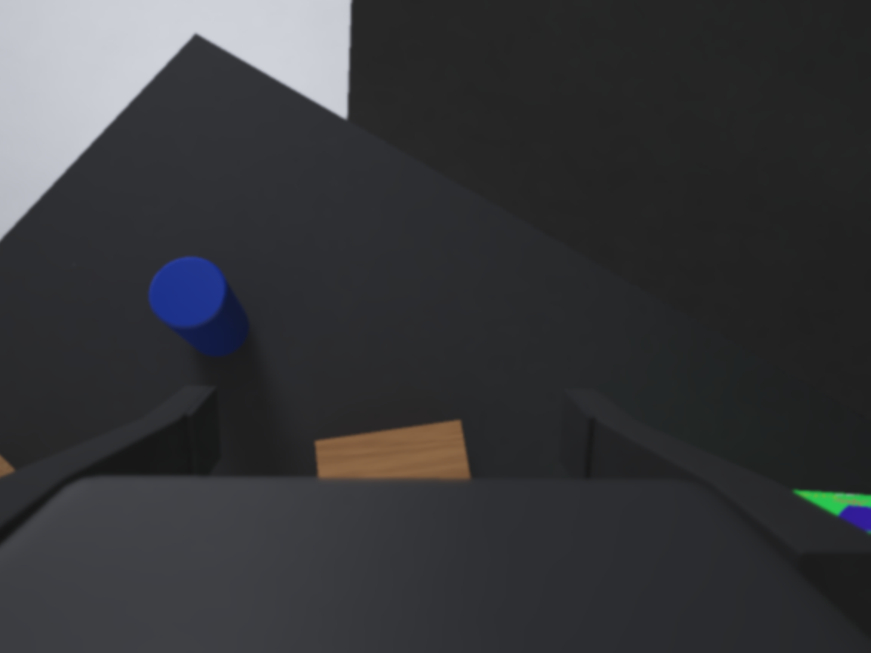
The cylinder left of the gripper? yes
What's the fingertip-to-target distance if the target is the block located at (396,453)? Roughly 5 inches.
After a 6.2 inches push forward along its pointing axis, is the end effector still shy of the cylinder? no
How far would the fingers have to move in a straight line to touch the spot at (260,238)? My estimate: 8 inches.
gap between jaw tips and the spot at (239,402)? The spot at (239,402) is 6 inches away.
